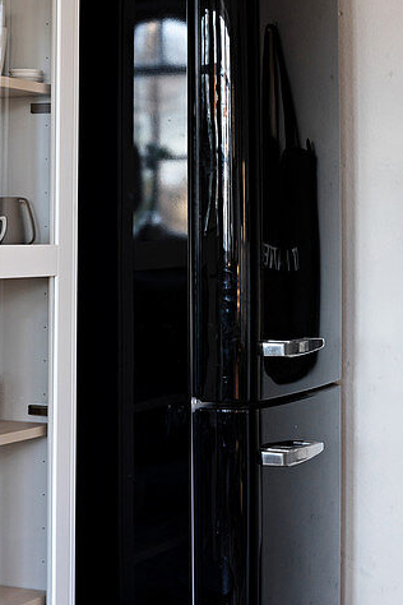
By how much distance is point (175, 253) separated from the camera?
2587 millimetres

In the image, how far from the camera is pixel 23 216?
2432mm

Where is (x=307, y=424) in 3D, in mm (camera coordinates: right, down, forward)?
(224, 256, 2861)

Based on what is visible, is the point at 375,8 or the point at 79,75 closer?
the point at 79,75

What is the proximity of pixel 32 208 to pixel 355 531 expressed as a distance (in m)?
1.23

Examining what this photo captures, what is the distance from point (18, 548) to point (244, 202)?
2.54ft

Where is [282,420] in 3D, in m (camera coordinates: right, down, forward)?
(0.16, 0.24, 2.73)

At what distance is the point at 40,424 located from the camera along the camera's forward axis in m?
2.49

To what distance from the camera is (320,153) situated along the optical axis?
9.46ft

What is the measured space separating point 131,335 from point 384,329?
0.79 m

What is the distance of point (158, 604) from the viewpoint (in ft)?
8.61

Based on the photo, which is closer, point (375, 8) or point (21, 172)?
point (21, 172)

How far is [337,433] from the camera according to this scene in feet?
9.96

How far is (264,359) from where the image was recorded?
2639 millimetres

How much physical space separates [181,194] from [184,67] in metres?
0.24

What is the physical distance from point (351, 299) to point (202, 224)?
0.74 m

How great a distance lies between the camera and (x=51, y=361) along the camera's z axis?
8.20 feet

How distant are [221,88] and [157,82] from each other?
13 centimetres

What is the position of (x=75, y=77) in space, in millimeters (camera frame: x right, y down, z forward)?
(-238, -427, 2525)

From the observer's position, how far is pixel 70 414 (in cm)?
254
